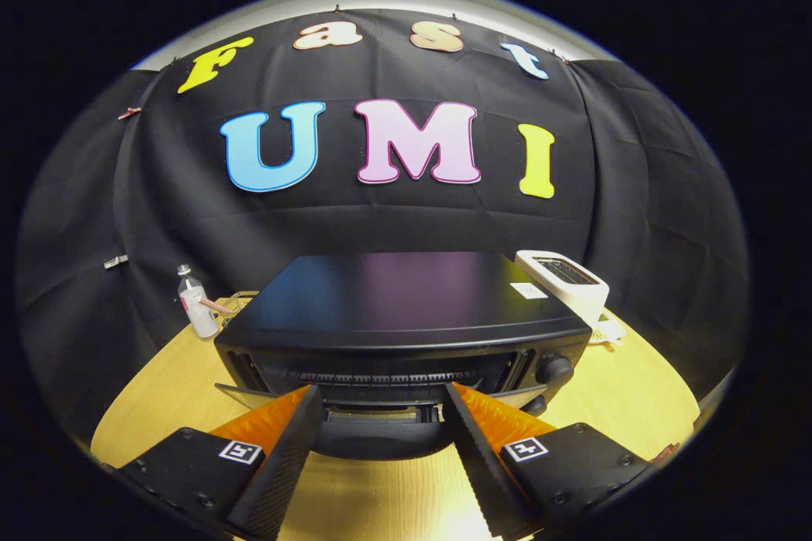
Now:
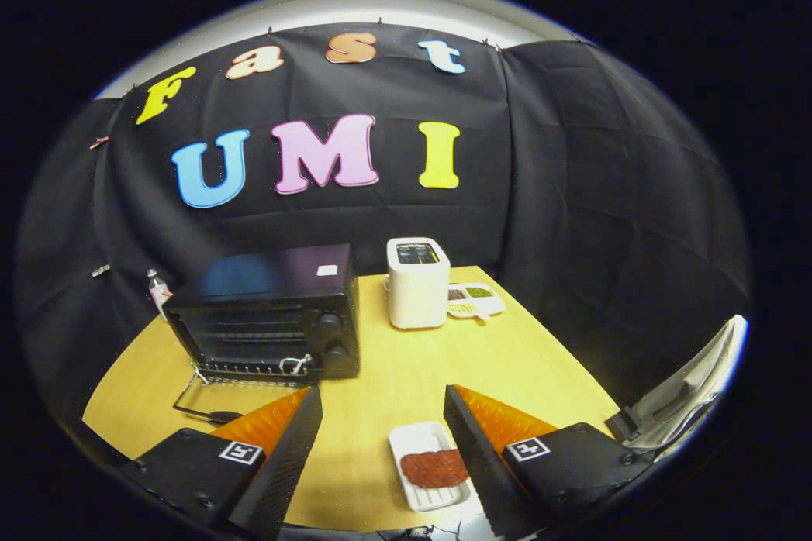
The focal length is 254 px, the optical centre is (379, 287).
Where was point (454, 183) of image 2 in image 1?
[550, 192]
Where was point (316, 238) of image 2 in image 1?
[404, 242]
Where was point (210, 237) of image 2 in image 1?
[263, 230]
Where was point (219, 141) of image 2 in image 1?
[285, 112]
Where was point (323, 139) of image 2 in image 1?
[419, 124]
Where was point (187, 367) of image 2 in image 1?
hidden
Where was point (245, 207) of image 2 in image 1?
[314, 195]
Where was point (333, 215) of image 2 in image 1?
[425, 215]
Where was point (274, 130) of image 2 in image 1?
[359, 106]
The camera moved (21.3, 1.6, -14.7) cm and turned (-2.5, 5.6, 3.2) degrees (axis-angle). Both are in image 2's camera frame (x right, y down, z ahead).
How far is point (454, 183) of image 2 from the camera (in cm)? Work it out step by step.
In image 1: (550, 192)
Lens distortion: too large to triangulate
Depth by eye: about 84.8 cm
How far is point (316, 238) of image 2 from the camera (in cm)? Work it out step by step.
In image 1: (404, 242)
Lens distortion: too large to triangulate
Depth by eye: about 84.8 cm
